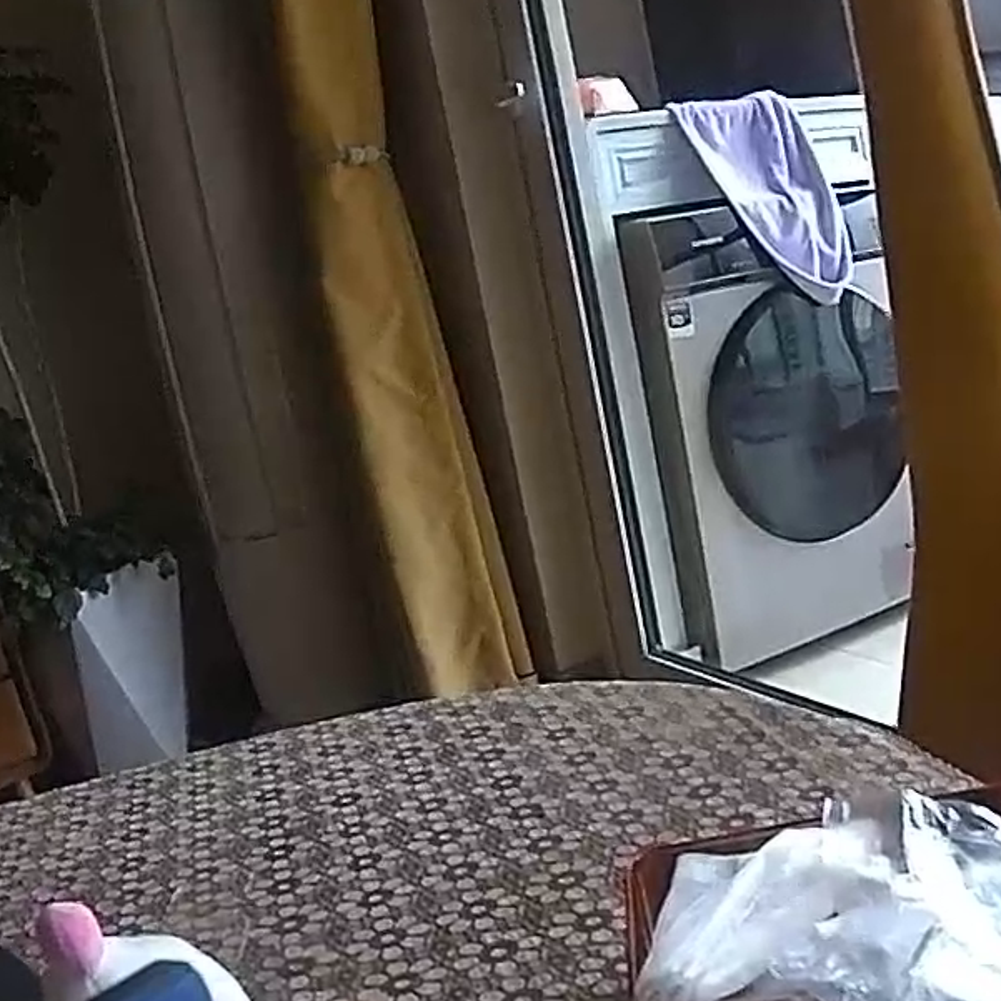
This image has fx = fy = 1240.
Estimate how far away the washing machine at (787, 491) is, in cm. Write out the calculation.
Real size ≈ 72.9 cm
Edge pixels: (747, 236), (811, 640)
Size in pixels = √((811 − 747)² + (640 − 236)²) = 409 px
Depth = focal length × real size / size in pixels = 1240 × 72.9 / 409 = 221.0 cm
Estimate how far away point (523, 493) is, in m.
1.898
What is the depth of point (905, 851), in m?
0.435
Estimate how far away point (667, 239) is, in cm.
190.8
